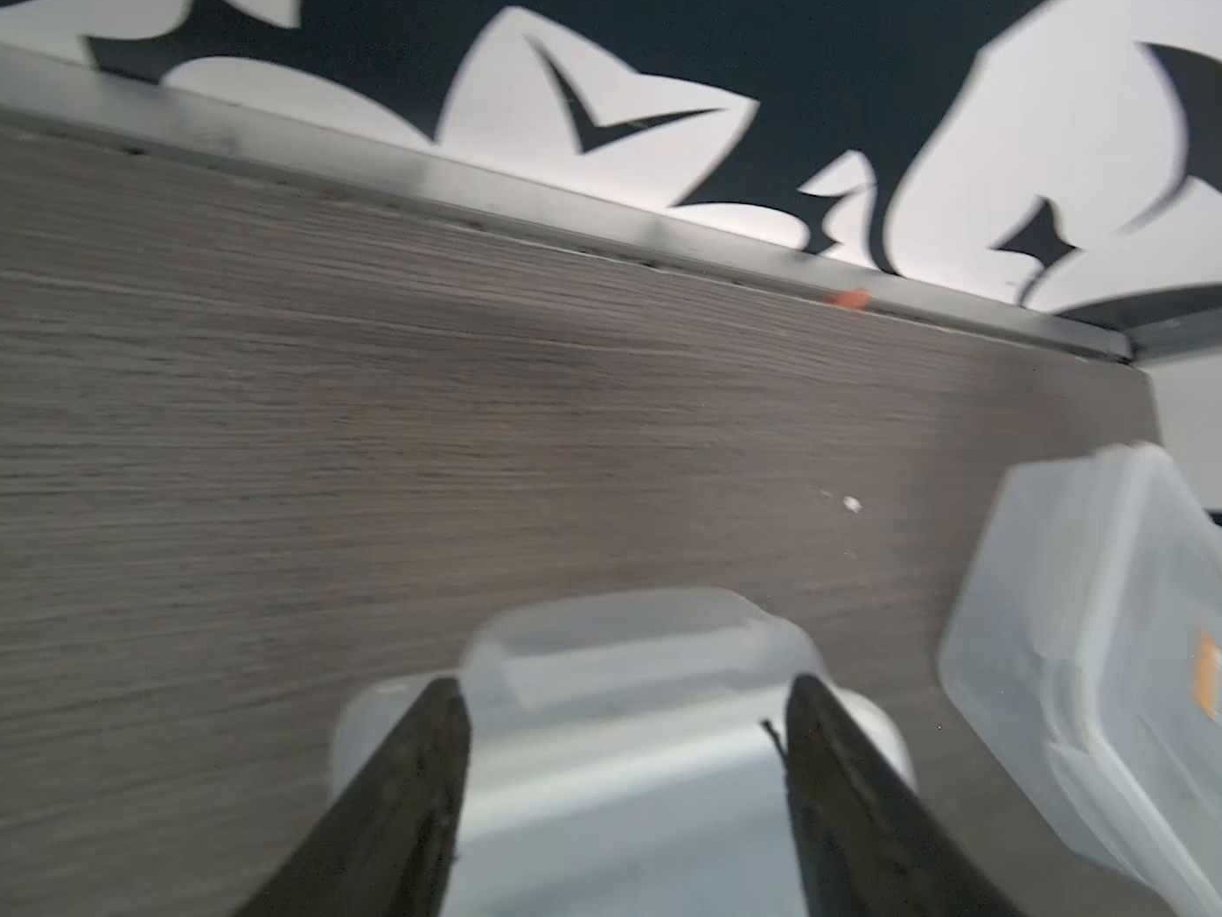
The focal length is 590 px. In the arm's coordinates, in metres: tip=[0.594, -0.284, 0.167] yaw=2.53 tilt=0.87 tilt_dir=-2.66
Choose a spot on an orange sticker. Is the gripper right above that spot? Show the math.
Orange sticker: pixel (1208, 656)
Going straight down, the gripper lands at: (427, 626)
Gap right in the image ≈ 0.402 m
Gap up in the image ≈ -0.027 m
Image right, in the arm's axes = (cos(yaw), sin(yaw)) = (cos(2.53), sin(2.53)) = (-0.819, 0.574)
Image up, in the arm's axes = (-sin(yaw), cos(yaw)) = (-0.574, -0.819)
Move = gap right × image right + gap up × image up = 0.402 × (-0.819, 0.574) + (-0.027) × (-0.574, -0.819) = (-0.314, 0.253) m
Goal = tip + move = (0.594, -0.284) + (-0.314, 0.253) = (0.280, -0.031) m
Length of the move = √((-0.314)² + 0.253²) = 0.403 m
Lined up (within 0.02 m)? 0.403 ≥ 0.02, so no
